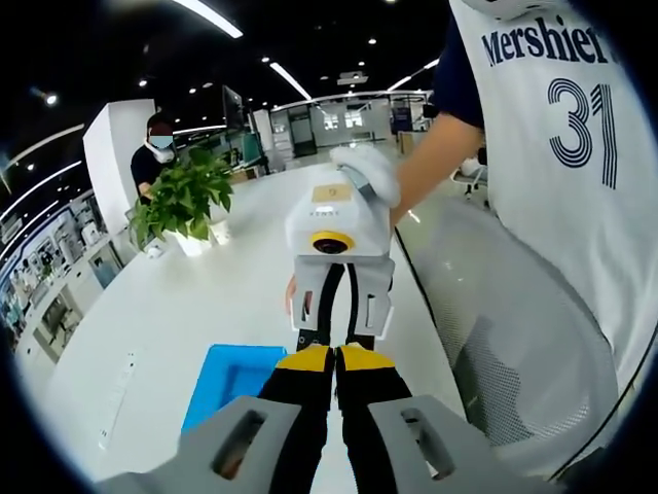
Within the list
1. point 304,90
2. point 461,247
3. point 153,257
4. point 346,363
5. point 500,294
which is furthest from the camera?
point 304,90

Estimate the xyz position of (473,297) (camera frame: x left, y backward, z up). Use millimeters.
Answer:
(-207, -267, -72)

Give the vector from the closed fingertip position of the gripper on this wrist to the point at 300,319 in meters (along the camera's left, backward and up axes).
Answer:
(0.031, -0.060, -0.001)

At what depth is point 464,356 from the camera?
9.36 inches

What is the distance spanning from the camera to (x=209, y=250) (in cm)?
63.9

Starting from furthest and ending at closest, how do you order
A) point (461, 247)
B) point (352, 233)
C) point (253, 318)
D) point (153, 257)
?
1. point (153, 257)
2. point (253, 318)
3. point (461, 247)
4. point (352, 233)

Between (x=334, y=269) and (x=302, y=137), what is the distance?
614.1 cm

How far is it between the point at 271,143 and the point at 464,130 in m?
6.261

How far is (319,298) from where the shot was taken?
17.8cm

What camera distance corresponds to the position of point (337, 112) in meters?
5.063

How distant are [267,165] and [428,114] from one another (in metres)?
4.073

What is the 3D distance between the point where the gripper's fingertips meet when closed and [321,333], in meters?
0.054

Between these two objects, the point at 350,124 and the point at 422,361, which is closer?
the point at 422,361

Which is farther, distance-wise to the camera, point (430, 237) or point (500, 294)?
point (430, 237)

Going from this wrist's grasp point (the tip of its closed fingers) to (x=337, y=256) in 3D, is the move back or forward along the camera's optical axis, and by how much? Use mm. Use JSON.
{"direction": "forward", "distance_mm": 57}

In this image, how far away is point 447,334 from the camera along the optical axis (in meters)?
0.279

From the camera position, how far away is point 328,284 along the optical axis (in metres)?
0.182

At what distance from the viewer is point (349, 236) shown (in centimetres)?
13.3

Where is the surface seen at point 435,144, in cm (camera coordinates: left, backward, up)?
(-12.6, -22.4, 12.8)

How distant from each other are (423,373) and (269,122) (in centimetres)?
641.8

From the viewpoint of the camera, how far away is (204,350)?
0.305 metres

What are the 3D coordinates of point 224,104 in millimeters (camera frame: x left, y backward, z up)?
(767, -1147, 1023)

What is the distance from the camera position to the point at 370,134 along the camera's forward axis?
5321mm

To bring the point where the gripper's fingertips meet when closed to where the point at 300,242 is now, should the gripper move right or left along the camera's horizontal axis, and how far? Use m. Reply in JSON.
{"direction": "left", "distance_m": 0.025}

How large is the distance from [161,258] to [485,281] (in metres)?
0.988

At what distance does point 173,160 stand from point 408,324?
1.645m

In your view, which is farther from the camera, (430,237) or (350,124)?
(350,124)
